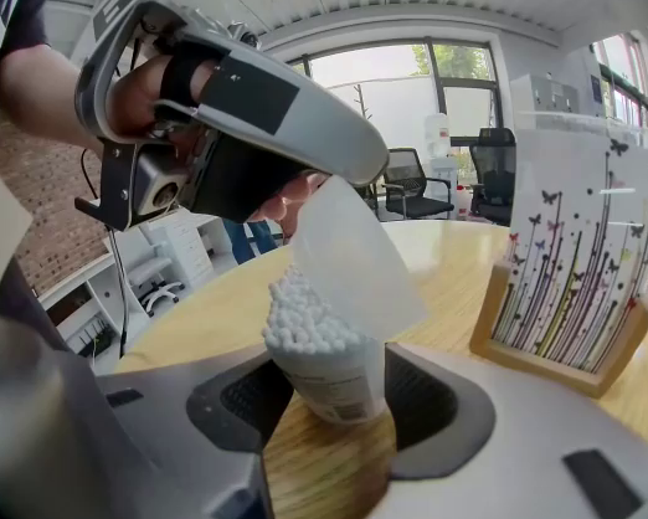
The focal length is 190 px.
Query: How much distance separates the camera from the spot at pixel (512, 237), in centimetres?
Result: The spot at pixel (512, 237) sits about 8.0 cm away.
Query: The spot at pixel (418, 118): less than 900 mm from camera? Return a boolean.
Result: False
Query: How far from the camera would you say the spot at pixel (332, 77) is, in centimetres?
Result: 193.8 cm.
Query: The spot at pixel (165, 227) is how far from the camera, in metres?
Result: Roughly 1.659 m from the viewpoint.
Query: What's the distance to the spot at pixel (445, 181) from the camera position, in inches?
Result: Looks like 56.8 in.
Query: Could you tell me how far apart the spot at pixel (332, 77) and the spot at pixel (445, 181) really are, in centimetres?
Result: Straight line: 212.0 cm.
